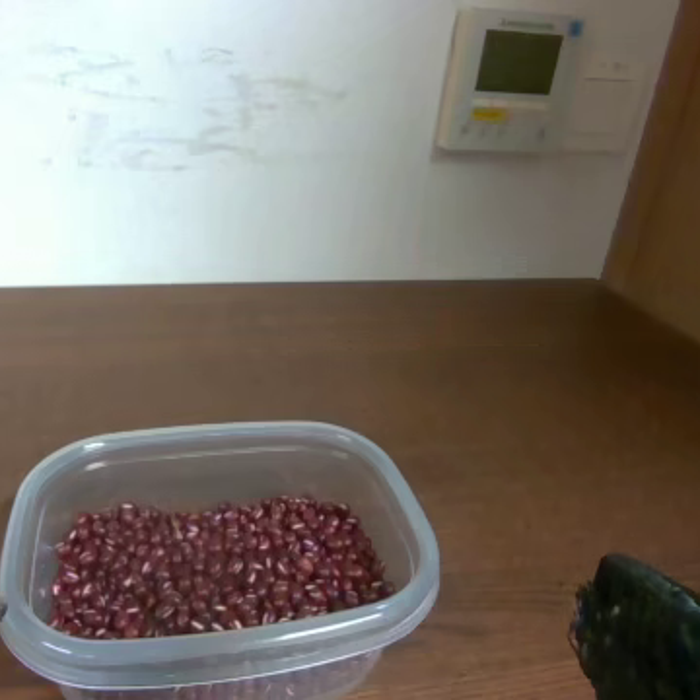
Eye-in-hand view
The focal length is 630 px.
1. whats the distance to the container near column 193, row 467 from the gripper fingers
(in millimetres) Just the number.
205
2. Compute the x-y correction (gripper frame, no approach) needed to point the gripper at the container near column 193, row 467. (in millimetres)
left 46; down 101
